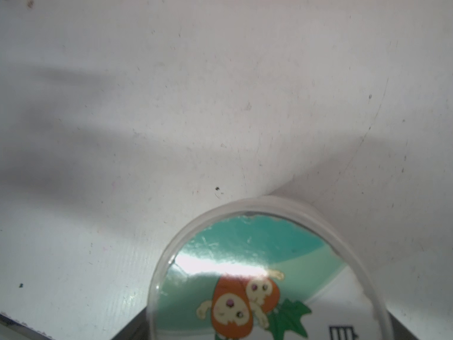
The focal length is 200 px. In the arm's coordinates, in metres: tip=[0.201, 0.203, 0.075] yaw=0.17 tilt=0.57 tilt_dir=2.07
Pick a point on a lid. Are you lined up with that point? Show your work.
Lid: at (262, 285)
Going straight down, the gripper lands at: (257, 299)
Error right in the image ≈ 0.006 m
Error up in the image ≈ 0.018 m
Image right, in the arm's axes = (cos(yaw), sin(yaw)) = (cos(0.17), sin(0.17)) = (0.986, 0.169)
Image up, in the arm's axes = (-sin(yaw), cos(yaw)) = (-0.169, 0.986)
Move = error right × image right + error up × image up = 0.006 × (0.986, 0.169) + 0.018 × (-0.169, 0.986) = (0.003, 0.019) m
New position = tip + move = (0.201, 0.203) + (0.003, 0.019) = (0.204, 0.222) m
Length of the move = √(0.003² + 0.019²) = 0.019 m
Lined up (within 0.02 m)? 0.019 < 0.02, so yes
